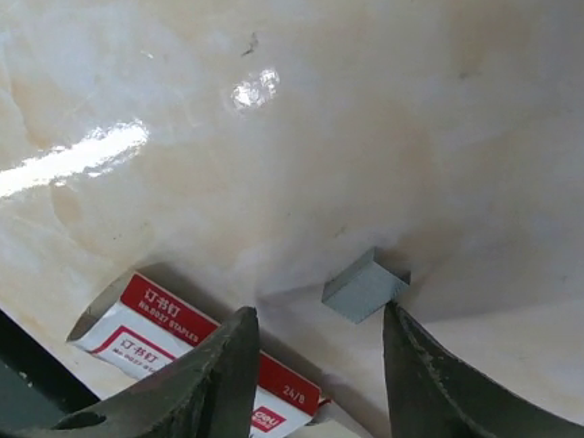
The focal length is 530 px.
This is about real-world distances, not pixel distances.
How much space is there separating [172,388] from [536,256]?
8.9 cm

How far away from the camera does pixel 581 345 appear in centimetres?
13.9

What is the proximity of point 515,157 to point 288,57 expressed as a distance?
0.051 metres

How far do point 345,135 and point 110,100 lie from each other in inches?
2.08

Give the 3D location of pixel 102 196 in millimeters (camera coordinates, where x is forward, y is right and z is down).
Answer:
(141, -49, -6)

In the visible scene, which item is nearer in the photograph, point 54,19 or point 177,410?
point 177,410

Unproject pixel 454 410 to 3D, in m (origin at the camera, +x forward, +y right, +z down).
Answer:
(0.074, 0.024, 0.028)

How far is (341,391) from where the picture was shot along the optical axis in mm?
175

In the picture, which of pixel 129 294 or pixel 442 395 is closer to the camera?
pixel 442 395

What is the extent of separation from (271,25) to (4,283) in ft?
0.412

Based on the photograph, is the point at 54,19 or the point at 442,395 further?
the point at 54,19

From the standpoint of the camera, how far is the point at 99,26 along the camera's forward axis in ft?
0.365

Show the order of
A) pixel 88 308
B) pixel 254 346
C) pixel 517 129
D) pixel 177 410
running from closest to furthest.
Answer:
pixel 177 410 → pixel 517 129 → pixel 254 346 → pixel 88 308

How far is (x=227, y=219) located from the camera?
0.449ft

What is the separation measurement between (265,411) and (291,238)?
0.058 m

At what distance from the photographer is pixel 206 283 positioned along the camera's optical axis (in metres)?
0.154

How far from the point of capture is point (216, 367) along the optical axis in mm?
99

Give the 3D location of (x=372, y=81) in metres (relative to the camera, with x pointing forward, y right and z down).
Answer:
(0.106, 0.016, -0.027)

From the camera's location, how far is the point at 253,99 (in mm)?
114

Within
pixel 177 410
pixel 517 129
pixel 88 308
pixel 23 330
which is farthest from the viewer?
pixel 23 330

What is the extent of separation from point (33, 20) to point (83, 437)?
8.9 centimetres

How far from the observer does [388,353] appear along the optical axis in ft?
0.413

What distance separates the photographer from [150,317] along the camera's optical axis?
0.140m
